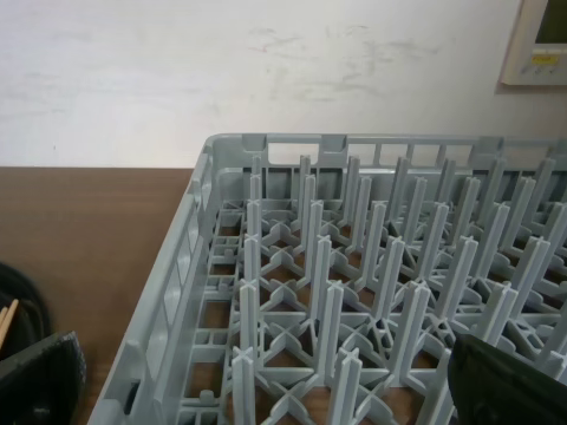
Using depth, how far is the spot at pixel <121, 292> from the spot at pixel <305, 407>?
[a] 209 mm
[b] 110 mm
a

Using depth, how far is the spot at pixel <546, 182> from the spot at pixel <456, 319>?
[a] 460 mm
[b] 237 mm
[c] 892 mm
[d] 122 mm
b

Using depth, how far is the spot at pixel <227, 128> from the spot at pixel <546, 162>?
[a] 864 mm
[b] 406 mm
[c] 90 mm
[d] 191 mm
b

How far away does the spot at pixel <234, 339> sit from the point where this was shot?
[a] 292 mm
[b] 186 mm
a

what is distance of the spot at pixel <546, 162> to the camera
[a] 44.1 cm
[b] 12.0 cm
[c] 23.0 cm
a

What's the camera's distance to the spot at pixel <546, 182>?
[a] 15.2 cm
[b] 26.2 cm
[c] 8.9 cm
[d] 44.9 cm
d

